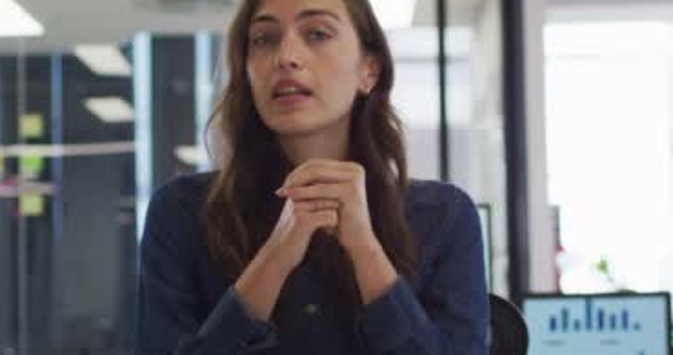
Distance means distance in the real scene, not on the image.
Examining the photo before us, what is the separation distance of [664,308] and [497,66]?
2.56 meters

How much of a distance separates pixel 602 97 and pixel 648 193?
0.79m

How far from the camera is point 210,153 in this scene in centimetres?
222

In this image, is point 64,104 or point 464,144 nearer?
point 464,144

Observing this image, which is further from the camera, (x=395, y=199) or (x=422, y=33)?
(x=422, y=33)

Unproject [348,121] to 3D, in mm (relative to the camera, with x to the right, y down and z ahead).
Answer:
(19, -90, 2162)

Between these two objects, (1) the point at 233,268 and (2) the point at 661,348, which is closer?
(1) the point at 233,268

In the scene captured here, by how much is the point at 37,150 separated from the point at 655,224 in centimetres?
455

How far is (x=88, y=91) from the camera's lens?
8.15 meters

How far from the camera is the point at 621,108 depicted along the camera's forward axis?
1004 centimetres

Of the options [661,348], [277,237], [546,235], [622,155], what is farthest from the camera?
[622,155]

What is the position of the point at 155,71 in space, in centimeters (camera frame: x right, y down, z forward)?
(-111, -65, 832)

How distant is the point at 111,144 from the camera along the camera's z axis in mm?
8153

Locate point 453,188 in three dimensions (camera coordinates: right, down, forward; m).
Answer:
(0.19, 0.02, 2.17)

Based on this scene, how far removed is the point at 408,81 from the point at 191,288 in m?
7.96

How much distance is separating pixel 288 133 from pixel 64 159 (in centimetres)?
619

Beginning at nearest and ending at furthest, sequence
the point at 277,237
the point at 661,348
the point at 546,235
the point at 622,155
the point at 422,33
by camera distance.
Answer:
the point at 277,237 → the point at 661,348 → the point at 546,235 → the point at 422,33 → the point at 622,155

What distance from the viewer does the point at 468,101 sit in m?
6.52

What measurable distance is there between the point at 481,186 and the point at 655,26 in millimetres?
3591

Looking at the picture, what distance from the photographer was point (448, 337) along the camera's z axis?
1956 mm

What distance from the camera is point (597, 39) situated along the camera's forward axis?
9762mm

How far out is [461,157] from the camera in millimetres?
6684

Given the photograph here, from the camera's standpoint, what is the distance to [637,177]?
9.93m
